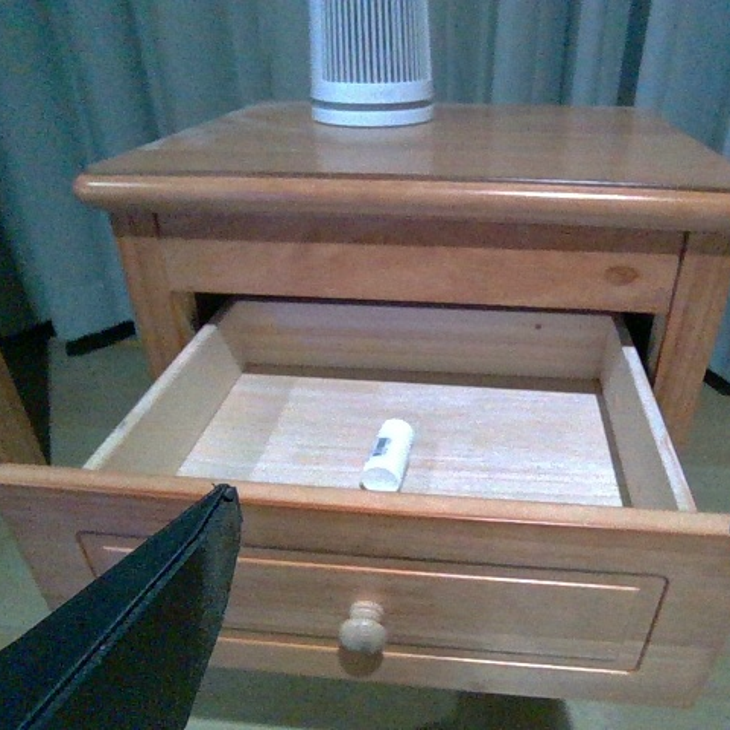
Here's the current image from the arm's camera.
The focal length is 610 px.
How far off is the open drawer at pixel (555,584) from the fingertips in each gripper direction? Report lengths in metres. Roughly is fine. Answer in a sentence.
For the tool tip to get to the open drawer, move it 0.05 m right, 0.17 m down and 0.13 m forward.
how far ahead along the gripper direction is the medicine bottle
Report lengths in metres. Roughly is fine. Answer in a sentence.
The along-axis distance from the fingertips to the medicine bottle works out to 0.27 m.
The medicine bottle sits on which side of the fingers, left or right? Answer in a sentence.
To line up with the medicine bottle, the gripper must shift left.
